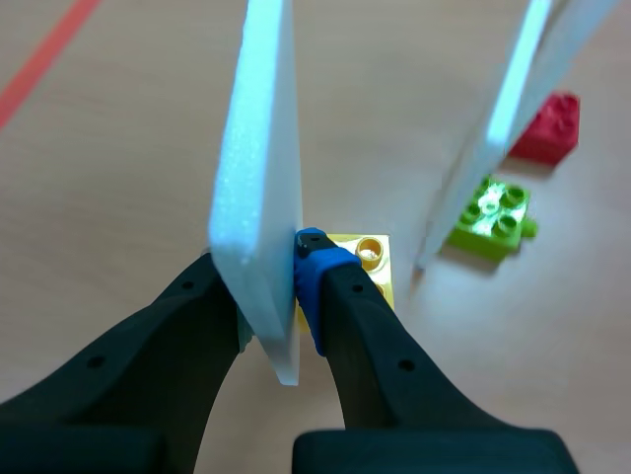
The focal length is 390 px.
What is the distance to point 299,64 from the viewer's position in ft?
0.851

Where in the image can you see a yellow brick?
(373, 260)

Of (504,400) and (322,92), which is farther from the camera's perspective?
(322,92)

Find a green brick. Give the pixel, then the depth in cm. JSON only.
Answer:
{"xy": [491, 217], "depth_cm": 18.1}

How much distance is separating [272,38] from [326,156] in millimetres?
156

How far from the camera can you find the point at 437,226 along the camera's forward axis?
161 mm

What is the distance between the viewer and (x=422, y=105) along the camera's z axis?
240mm

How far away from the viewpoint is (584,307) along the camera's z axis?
0.602 feet

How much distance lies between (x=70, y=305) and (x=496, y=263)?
0.221 m

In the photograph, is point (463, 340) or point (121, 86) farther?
point (121, 86)

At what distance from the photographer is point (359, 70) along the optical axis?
0.834 ft

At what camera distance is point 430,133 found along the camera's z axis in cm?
23.1

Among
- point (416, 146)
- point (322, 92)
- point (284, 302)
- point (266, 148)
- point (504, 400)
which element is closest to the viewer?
point (266, 148)

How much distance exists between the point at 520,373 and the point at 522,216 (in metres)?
0.072

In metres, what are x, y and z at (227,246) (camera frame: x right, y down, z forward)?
(-0.014, 0.002, 0.058)

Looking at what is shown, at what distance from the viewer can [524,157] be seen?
21.4 cm

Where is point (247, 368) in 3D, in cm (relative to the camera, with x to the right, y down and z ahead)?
(-3.5, 6.3, 18.3)

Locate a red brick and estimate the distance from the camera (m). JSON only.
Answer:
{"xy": [546, 128], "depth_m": 0.199}

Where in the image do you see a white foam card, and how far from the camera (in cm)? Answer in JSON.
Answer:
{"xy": [259, 169], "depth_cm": 6.1}

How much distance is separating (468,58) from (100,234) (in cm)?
25.4

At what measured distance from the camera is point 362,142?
0.231 metres
